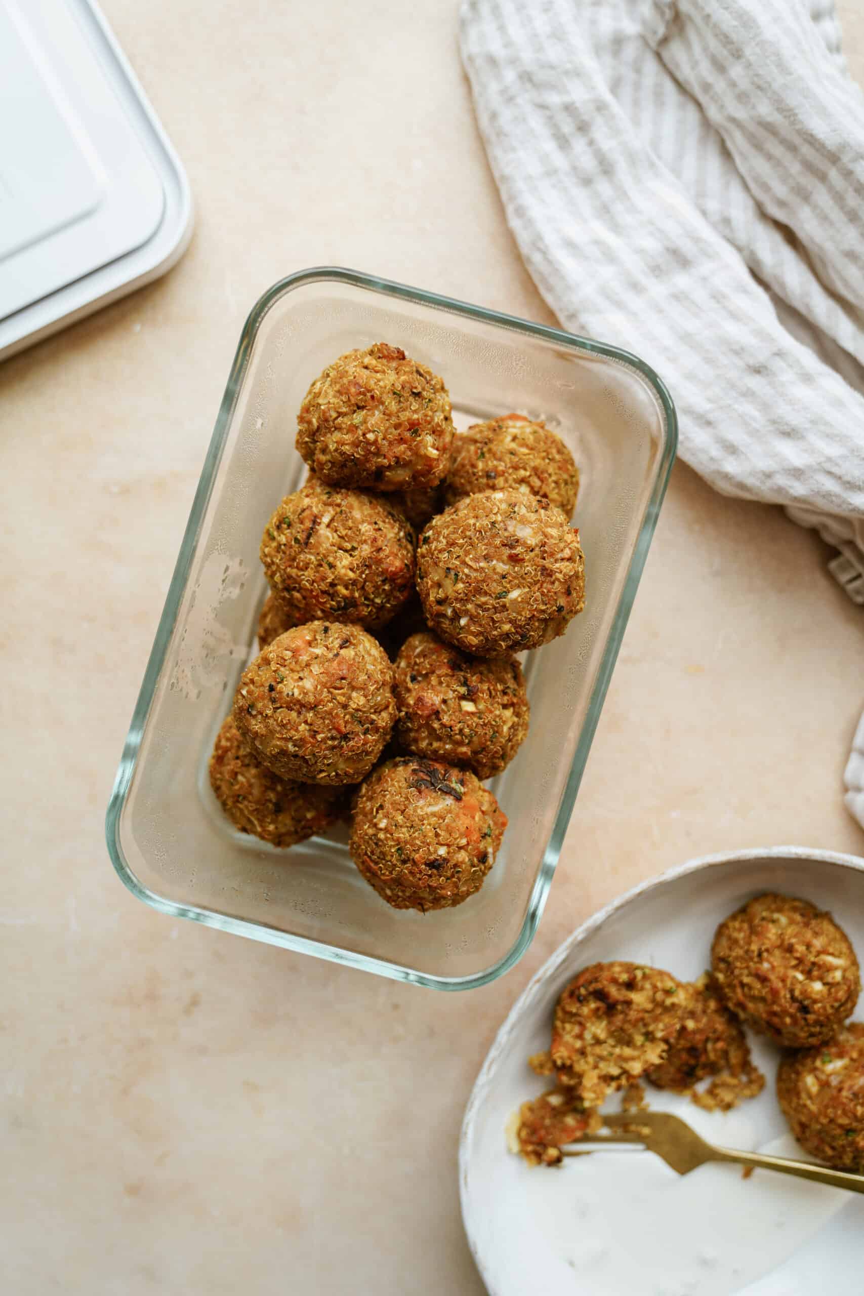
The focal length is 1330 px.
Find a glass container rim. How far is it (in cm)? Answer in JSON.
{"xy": [183, 577], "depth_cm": 39.1}
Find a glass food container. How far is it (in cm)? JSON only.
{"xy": [231, 600], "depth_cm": 42.0}
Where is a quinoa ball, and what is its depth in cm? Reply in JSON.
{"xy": [500, 573], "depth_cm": 35.5}
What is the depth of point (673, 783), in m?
0.466
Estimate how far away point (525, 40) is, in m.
0.446
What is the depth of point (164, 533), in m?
0.459
